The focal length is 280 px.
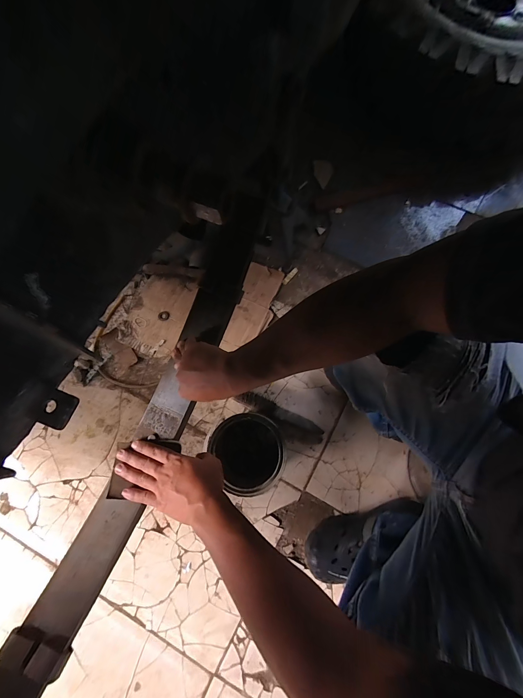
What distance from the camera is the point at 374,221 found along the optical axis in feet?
2.632

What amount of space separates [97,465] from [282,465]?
0.469 metres

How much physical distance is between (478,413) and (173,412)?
0.421m

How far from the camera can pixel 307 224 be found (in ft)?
2.584

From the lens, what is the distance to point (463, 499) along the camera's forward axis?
13.93 inches

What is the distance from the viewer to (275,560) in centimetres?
30.7

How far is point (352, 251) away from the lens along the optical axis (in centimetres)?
79.1

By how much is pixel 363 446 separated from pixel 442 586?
1.145ft

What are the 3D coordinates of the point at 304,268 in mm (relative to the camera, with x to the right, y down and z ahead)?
(124, -229, 793)

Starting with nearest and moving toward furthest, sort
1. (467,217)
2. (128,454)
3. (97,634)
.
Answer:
(128,454), (97,634), (467,217)

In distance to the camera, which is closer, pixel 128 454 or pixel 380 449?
pixel 128 454

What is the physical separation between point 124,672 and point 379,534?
61.8 centimetres

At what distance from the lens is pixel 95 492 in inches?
26.12

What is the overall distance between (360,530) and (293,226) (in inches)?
29.26

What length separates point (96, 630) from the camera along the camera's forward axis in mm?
601

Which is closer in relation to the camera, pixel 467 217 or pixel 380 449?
pixel 380 449

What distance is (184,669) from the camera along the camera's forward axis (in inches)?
23.25

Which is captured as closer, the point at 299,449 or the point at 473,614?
the point at 473,614

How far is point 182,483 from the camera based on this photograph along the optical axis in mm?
390

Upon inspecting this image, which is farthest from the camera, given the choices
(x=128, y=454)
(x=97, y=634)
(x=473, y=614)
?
(x=97, y=634)

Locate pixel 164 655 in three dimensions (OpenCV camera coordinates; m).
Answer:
(-0.208, 0.657, 0.599)

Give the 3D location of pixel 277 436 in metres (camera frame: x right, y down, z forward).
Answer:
(0.030, 0.168, 0.538)

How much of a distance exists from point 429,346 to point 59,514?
2.749 feet
